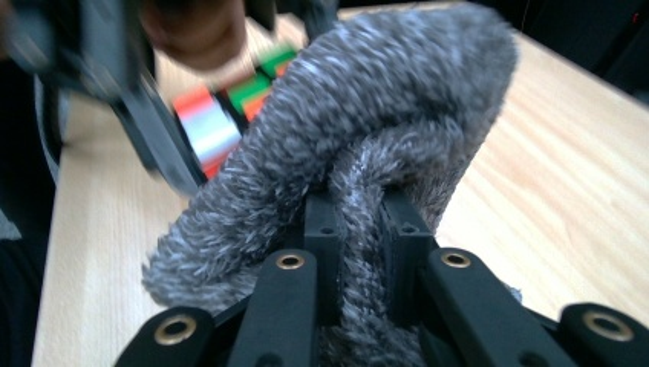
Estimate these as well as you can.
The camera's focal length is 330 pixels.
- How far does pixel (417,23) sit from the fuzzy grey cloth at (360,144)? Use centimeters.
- 3.1 cm
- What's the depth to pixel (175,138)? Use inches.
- 3.9 in
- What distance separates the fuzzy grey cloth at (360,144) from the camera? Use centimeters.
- 8.2 cm
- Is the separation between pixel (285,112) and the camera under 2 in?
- no
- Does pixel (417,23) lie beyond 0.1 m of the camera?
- no
